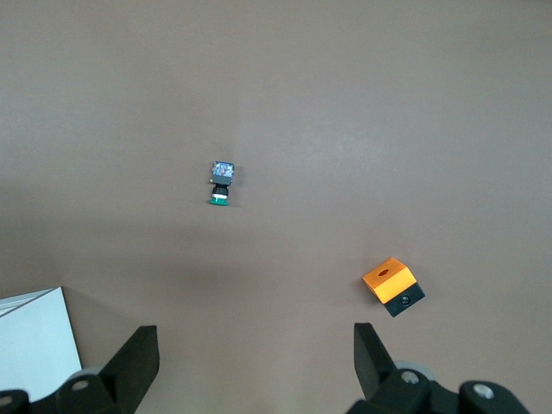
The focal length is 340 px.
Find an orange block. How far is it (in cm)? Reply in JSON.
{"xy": [392, 278], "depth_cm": 58.3}
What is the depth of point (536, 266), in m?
0.666
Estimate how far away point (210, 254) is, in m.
0.647
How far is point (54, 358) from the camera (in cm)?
58.1
